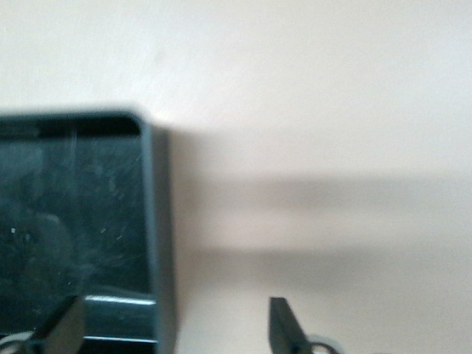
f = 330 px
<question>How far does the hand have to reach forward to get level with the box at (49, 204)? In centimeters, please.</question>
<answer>14.8 cm along the approach axis.</answer>
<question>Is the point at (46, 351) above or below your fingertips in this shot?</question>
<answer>The point at (46, 351) appears below the fingertips in the shot.</answer>
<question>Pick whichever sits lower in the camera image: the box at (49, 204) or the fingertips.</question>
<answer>In the camera image, the fingertips appear lower than the box at (49, 204).</answer>
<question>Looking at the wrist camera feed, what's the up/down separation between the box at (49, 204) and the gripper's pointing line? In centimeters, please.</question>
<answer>Nudge it 2.6 cm up.</answer>
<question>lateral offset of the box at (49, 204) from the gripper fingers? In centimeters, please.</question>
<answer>Close to 13.0 cm to the left.</answer>
